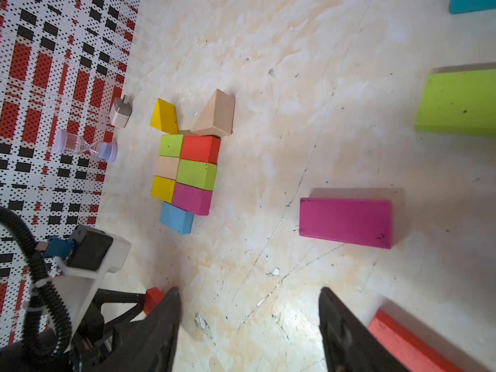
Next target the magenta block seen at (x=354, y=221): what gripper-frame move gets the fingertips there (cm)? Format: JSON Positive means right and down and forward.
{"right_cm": 7.2, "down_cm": -0.4, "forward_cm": 5.2}
